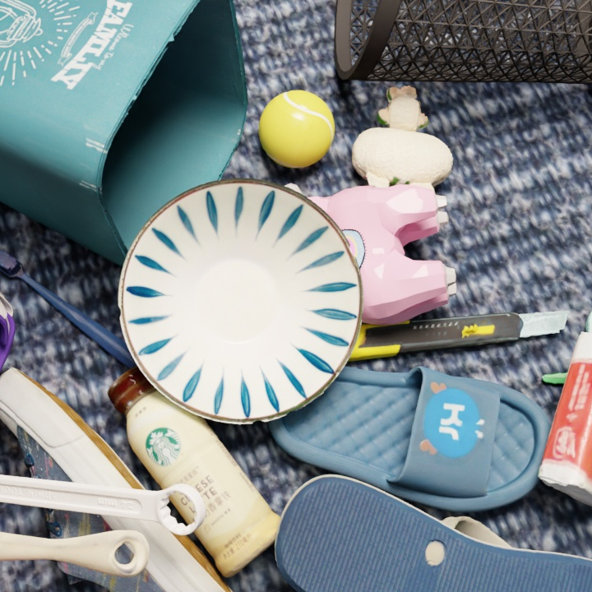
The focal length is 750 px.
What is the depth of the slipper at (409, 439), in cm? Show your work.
Edge pixels: (272, 421), (538, 481)
Physical size across the view ≈ 20.3 cm
Size in the image = √((538 − 272)² + (481 − 421)²) = 273 px
Depth = focal length × physical size / size in the image = 750 × 20.3 / 273 = 55.8 cm
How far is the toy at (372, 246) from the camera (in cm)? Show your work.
Edge pixels: (307, 197), (445, 197)
Physical size across the view ≈ 11.0 cm
Size in the image = 445 − 307 = 138 px
Depth = focal length × physical size / size in the image = 750 × 11.0 / 138 = 59.8 cm
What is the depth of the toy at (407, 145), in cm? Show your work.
Edge pixels: (403, 85), (403, 184)
Physical size across the view ≈ 8.5 cm
Size in the image = 184 − 85 = 99 px
Depth = focal length × physical size / size in the image = 750 × 8.5 / 99 = 64.4 cm
